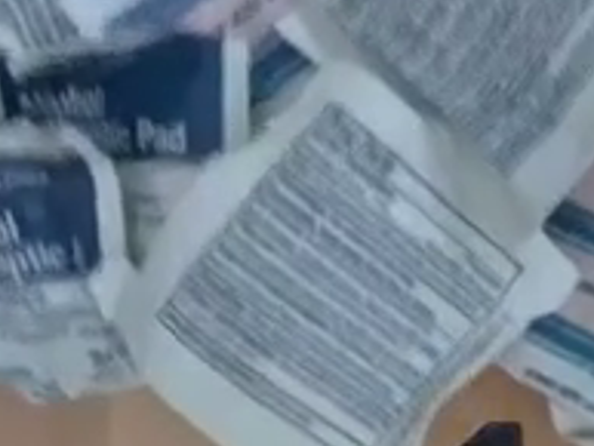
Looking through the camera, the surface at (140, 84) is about 15.1cm away.
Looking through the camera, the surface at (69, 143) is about 15.2cm away.
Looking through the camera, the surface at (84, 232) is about 15.2cm away.
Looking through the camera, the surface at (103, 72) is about 15.5cm away.
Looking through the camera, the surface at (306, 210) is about 13.9cm away.
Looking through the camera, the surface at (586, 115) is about 12.4cm away.
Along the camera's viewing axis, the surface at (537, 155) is 12.7cm out.
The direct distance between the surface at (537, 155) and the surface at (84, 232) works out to 6.4cm.
